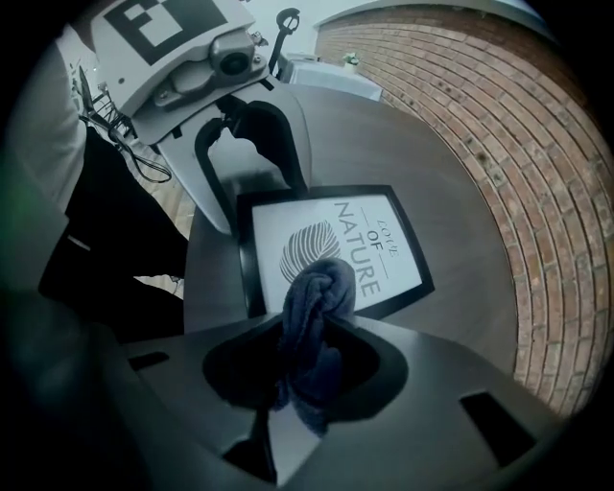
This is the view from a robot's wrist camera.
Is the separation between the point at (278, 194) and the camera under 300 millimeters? yes
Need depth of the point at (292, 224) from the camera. 150 millimeters
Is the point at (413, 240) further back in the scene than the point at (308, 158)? yes
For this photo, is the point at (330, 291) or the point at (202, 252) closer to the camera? the point at (330, 291)
